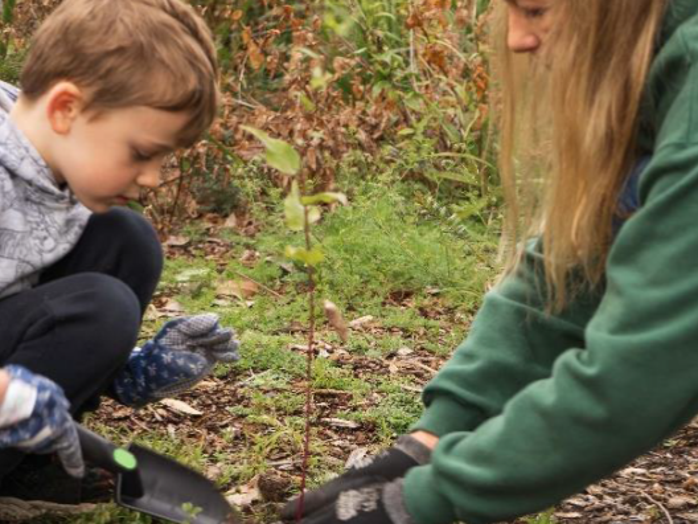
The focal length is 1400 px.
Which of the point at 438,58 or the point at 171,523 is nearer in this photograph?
the point at 171,523

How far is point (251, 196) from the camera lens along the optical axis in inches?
178

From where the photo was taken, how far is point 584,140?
208 centimetres

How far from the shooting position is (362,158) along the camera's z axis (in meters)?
4.82

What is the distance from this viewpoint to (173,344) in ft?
8.32

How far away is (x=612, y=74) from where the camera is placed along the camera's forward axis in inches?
79.2

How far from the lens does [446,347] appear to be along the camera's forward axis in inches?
142

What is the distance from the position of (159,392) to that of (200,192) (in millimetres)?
2447

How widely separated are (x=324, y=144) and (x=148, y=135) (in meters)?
2.34

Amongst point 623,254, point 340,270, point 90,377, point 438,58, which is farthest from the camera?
point 438,58

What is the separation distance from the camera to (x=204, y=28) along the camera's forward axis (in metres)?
2.37

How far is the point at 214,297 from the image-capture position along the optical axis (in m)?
3.96

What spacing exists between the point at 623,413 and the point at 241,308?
1955 mm

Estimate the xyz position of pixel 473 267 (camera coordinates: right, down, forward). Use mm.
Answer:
(367, 17, 4107)

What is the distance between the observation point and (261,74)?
19.9 ft

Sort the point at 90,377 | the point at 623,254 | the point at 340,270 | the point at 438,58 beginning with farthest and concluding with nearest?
the point at 438,58
the point at 340,270
the point at 90,377
the point at 623,254

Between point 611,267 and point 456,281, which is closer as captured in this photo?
point 611,267

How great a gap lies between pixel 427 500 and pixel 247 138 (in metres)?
3.19

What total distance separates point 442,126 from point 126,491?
9.37 feet

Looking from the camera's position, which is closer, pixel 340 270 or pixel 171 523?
pixel 171 523

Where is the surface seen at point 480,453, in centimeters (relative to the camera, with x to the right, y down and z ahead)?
(19, 27, 197)

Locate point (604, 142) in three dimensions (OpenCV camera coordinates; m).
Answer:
(0.38, -0.18, 2.07)

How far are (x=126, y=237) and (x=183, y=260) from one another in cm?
183
